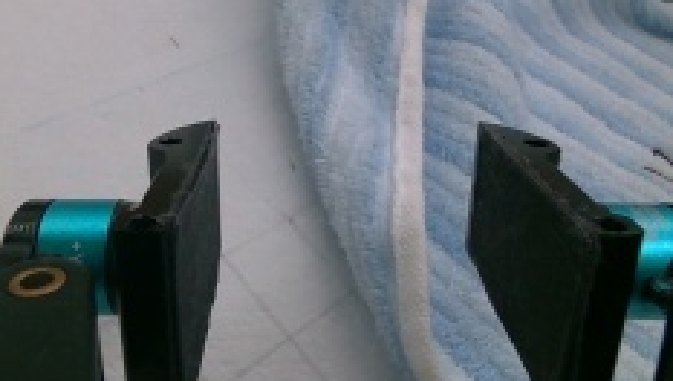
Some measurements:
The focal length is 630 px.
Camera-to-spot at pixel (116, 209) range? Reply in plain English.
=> The camera's distance to the spot at pixel (116, 209) comes out to 80 millimeters.
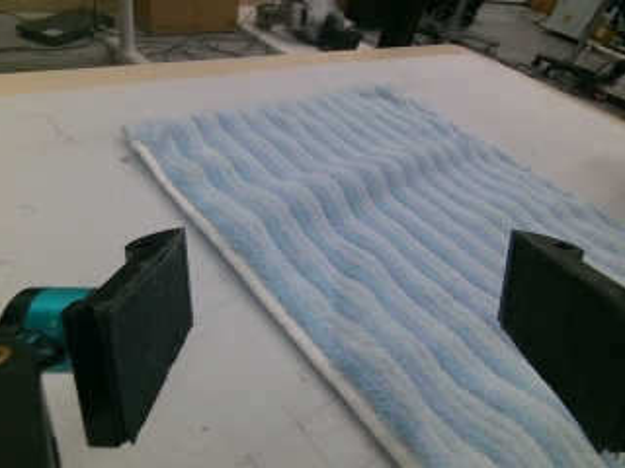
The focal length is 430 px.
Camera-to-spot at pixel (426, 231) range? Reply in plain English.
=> The camera's distance to the spot at pixel (426, 231) comes out to 247 millimeters.
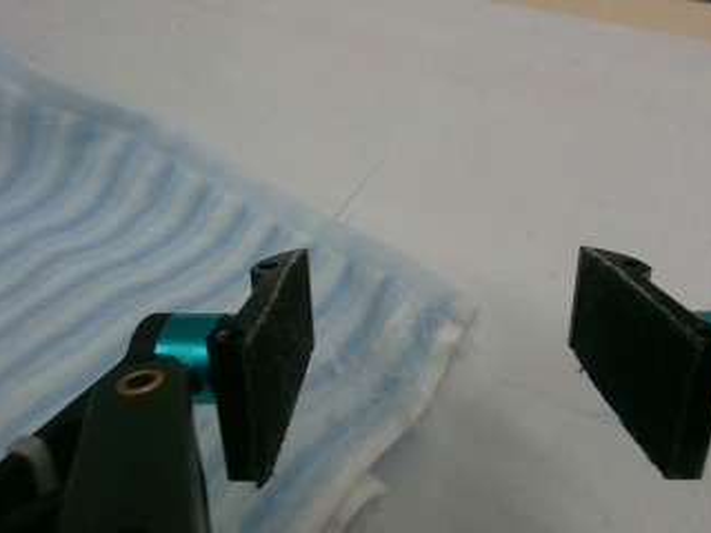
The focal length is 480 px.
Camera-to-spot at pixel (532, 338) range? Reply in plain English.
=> The camera's distance to the spot at pixel (532, 338) comes out to 152 millimeters.
